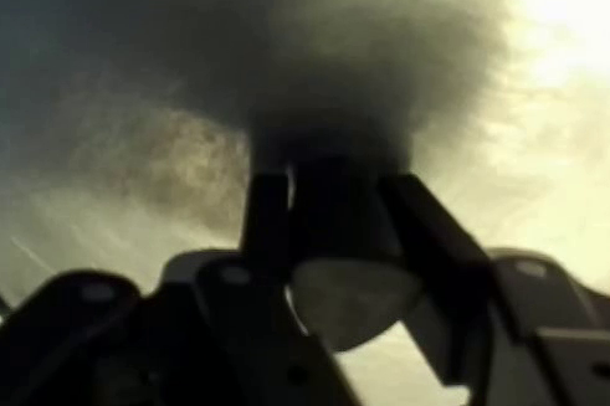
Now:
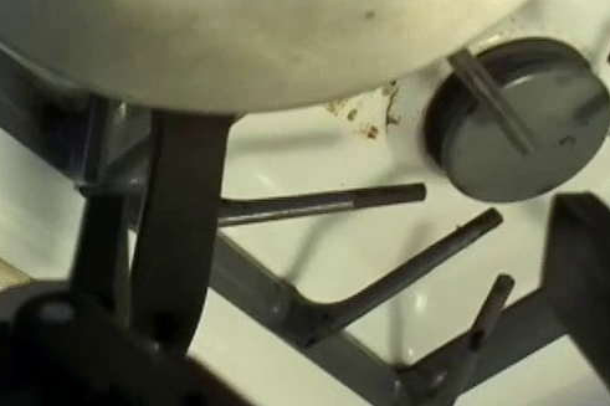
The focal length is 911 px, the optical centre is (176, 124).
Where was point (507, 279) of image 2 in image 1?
out of view
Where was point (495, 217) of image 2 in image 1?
out of view
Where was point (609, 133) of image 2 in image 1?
hidden
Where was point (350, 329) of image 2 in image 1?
out of view
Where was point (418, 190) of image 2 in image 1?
out of view
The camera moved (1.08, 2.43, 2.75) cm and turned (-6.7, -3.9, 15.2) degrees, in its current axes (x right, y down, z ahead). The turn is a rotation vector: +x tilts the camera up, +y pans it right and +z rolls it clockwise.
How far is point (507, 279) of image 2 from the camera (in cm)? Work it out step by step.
Same point in image 1: out of view, so can't triangulate
Depth ≈ 35.8 cm
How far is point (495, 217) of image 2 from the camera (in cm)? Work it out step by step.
Same point in image 1: out of view, so can't triangulate
Depth ≈ 33.6 cm
